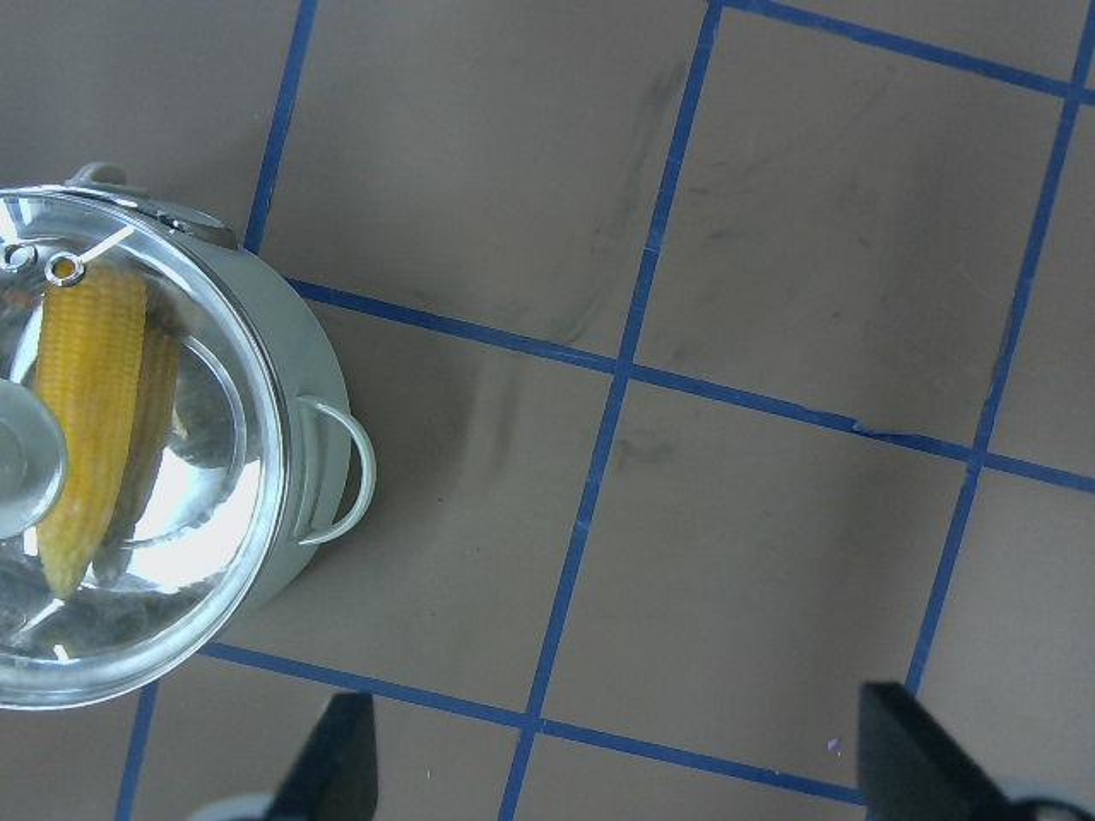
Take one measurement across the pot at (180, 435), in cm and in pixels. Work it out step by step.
True span ≈ 21.9 cm
Edges: (187, 209), (187, 655)
Span in pixels = 655 - 209 = 446 px
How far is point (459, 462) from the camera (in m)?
0.504
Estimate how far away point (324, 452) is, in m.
0.413
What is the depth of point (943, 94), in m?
0.497
